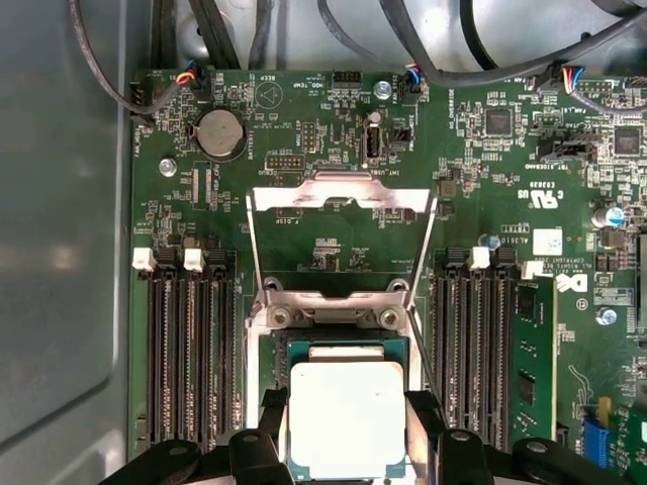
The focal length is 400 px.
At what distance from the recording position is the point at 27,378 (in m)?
0.118

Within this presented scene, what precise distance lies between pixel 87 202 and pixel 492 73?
0.566 ft

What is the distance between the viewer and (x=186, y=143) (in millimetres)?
176

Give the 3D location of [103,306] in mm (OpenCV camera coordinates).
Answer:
(-89, 24, 161)

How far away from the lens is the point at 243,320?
174 millimetres

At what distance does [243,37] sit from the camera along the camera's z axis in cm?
19.4

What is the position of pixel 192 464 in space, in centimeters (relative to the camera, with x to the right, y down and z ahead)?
(-3.1, 5.1, 9.4)

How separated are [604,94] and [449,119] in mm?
71

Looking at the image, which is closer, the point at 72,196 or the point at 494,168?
the point at 72,196

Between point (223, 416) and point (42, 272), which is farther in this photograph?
point (223, 416)

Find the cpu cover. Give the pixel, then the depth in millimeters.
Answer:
[344, 194], 175 millimeters

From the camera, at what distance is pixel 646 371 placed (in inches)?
6.95

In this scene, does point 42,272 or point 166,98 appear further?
point 166,98

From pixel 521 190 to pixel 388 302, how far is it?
0.078m

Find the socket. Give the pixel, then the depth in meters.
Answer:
(282, 356), 0.154 meters

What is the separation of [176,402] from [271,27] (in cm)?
17.9

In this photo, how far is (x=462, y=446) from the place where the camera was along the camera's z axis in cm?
9.9

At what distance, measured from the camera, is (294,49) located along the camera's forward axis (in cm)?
19.2

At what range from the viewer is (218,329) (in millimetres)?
173
